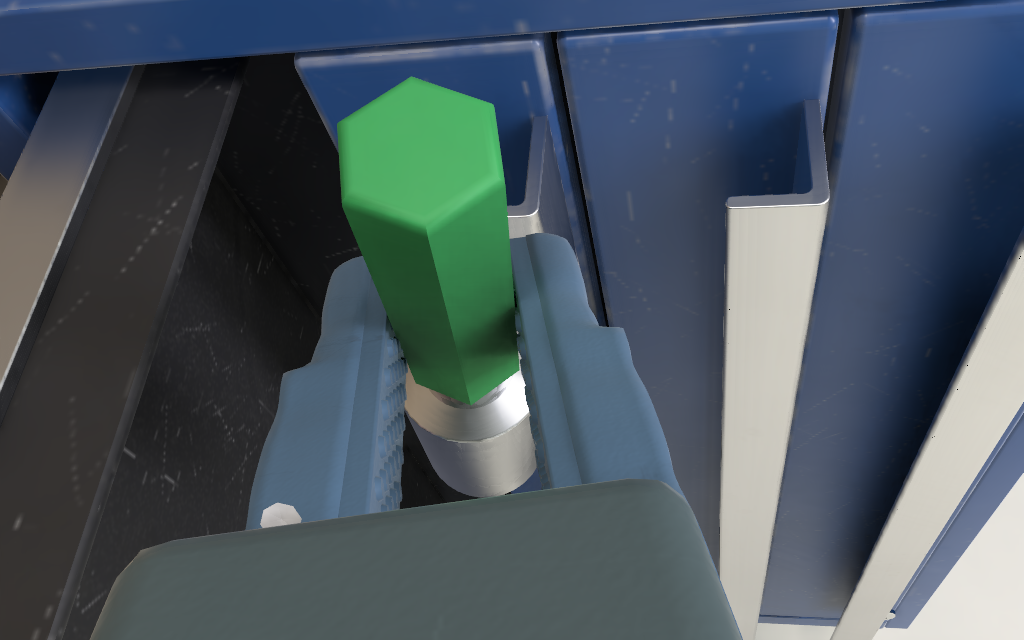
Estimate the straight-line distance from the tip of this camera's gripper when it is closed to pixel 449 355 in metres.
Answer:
0.026

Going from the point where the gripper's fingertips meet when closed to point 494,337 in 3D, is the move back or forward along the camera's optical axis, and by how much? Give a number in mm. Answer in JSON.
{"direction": "back", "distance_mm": 21}

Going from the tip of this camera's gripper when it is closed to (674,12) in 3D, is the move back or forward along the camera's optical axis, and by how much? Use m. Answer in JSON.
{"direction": "forward", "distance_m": 0.048}

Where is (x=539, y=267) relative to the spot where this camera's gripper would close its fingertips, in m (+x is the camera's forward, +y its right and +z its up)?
(-0.018, 0.015, 0.003)

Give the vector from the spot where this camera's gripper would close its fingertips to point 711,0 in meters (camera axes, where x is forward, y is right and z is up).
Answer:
(0.044, 0.056, 0.067)

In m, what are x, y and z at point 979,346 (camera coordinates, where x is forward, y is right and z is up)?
(0.266, 0.134, -0.008)

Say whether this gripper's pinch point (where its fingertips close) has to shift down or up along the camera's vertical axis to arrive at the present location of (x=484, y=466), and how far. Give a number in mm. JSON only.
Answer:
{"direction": "down", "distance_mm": 37}

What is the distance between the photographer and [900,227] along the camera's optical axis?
0.908 feet

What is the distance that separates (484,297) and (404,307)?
0.038ft

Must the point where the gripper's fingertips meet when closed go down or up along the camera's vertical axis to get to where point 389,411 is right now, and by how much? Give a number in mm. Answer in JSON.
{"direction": "down", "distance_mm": 18}

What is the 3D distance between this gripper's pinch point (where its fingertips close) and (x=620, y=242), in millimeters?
137

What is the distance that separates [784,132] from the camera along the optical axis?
0.810ft

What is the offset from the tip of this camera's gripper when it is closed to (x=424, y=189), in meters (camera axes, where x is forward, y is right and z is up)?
(-0.062, 0.000, 0.009)

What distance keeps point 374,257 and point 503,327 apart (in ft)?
0.108

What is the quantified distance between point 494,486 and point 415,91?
0.406ft

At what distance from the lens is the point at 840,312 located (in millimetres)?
320

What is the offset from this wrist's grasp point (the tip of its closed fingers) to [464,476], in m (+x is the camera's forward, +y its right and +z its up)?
(0.038, 0.000, -0.041)

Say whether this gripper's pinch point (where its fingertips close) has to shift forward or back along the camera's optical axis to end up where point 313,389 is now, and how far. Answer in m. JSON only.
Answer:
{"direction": "back", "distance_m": 0.044}

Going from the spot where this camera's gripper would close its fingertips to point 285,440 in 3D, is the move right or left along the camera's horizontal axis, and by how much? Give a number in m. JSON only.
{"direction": "left", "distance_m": 0.018}

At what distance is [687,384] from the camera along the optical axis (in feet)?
1.232
